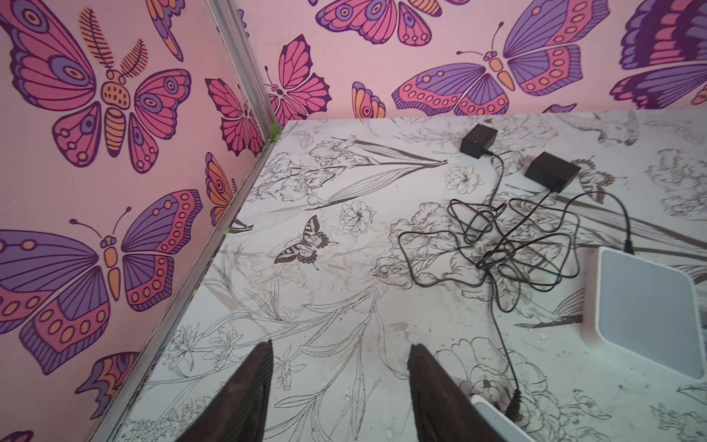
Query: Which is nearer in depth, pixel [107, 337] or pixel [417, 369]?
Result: Pixel [417, 369]
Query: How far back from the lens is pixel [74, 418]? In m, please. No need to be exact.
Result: 0.28 metres
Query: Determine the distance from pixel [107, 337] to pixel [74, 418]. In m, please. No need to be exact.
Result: 0.08 metres
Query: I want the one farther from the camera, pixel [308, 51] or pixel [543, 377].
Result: Pixel [308, 51]
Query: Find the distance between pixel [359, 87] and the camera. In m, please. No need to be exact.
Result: 0.51 metres
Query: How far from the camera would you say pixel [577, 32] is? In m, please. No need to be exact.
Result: 0.38 metres
